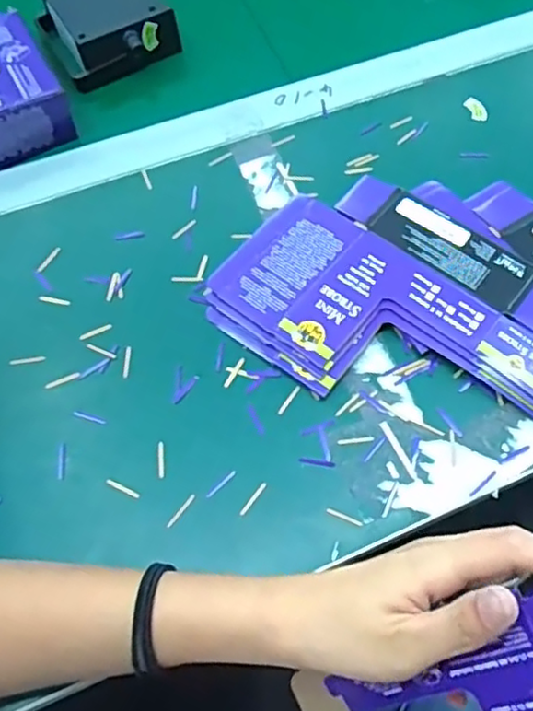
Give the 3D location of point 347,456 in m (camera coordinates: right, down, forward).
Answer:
(0.047, 0.055, 0.371)

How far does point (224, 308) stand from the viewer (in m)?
0.41

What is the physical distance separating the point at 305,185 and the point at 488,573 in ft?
0.95

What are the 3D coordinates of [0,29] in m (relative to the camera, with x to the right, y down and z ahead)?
(-0.194, -0.242, 0.488)

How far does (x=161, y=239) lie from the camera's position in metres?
0.45

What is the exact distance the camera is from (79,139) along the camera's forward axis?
1.624 ft

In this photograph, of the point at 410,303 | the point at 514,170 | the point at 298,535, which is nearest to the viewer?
the point at 298,535

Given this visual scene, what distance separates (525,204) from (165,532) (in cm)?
30.8

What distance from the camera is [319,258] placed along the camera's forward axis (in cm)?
41.2

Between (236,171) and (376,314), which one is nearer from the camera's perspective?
(376,314)

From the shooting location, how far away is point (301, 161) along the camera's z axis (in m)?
0.47

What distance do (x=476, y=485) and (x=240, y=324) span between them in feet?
0.55

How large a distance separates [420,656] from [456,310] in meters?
0.20

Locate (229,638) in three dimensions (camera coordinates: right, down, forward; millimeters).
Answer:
(-14, 119, 290)

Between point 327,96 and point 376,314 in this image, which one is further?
point 327,96

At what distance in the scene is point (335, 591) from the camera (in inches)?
11.31

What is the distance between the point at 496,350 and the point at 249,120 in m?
0.25

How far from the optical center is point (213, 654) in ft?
0.96

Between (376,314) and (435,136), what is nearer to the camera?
(376,314)

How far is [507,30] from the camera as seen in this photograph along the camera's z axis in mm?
515

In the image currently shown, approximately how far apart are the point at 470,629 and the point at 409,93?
390 mm

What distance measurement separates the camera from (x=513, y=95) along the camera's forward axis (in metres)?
0.48

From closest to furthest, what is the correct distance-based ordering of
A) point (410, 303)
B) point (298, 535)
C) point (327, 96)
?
1. point (298, 535)
2. point (410, 303)
3. point (327, 96)
